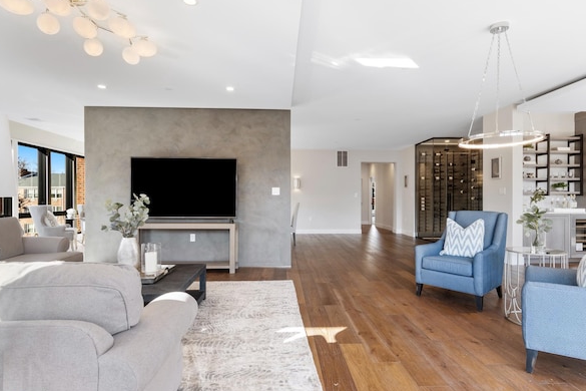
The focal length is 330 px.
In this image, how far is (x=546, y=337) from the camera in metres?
1.99

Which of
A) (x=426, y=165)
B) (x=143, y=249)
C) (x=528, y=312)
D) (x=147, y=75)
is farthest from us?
(x=426, y=165)

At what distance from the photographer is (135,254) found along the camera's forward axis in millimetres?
2801

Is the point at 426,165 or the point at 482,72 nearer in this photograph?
the point at 482,72

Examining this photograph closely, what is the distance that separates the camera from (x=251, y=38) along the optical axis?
2.83 metres

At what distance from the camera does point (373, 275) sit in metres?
4.61

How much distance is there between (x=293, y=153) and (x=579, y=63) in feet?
22.5

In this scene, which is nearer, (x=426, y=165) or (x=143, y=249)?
(x=143, y=249)

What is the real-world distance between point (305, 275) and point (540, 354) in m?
2.81

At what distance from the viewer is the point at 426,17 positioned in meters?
2.68

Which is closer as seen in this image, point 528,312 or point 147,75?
point 528,312

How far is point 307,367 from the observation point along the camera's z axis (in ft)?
6.84

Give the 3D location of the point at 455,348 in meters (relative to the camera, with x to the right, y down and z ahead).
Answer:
(1.18, 1.11, 2.39)

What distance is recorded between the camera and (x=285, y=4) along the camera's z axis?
90.6 inches

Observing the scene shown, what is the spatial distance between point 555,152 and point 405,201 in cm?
415

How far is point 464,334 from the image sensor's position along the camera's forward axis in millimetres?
2639

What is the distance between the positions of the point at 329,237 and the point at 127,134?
5.47m

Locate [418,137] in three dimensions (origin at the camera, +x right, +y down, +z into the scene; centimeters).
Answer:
(299, -137, 792)

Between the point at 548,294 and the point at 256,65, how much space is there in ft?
9.95

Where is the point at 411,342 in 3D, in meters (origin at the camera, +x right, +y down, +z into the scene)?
(0.90, 1.11, 2.49)

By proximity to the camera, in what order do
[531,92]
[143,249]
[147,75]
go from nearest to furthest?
[143,249]
[147,75]
[531,92]

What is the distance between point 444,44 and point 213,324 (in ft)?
10.8

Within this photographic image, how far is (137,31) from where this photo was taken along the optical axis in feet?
9.12
